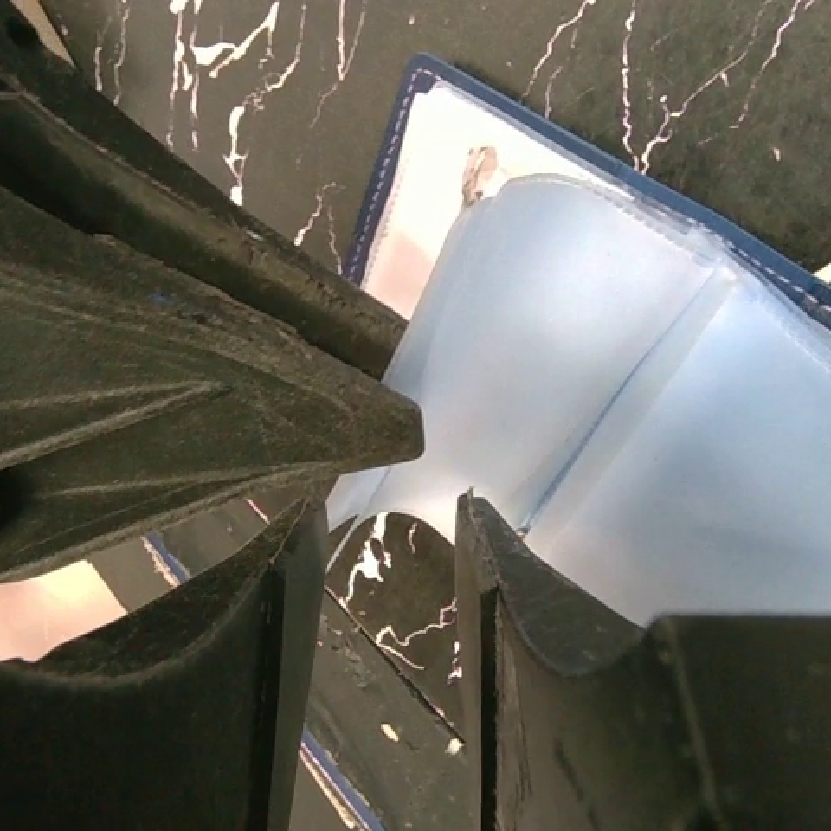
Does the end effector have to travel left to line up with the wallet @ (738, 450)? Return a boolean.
False
